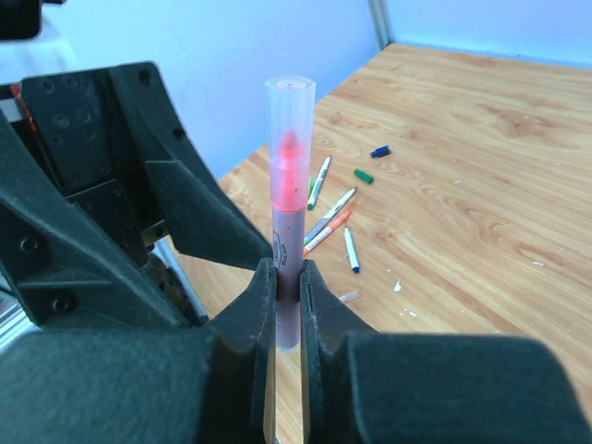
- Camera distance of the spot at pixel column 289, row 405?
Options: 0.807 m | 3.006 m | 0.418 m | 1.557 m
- 0.418 m
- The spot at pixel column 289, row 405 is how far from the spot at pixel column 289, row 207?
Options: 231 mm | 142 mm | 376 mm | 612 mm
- 376 mm
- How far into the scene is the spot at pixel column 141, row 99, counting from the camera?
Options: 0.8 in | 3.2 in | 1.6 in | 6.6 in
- 6.6 in
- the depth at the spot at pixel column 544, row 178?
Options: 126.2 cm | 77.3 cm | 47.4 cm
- 47.4 cm
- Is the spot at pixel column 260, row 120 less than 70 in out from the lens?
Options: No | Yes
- Yes
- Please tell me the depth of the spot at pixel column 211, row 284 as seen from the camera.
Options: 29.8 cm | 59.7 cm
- 59.7 cm
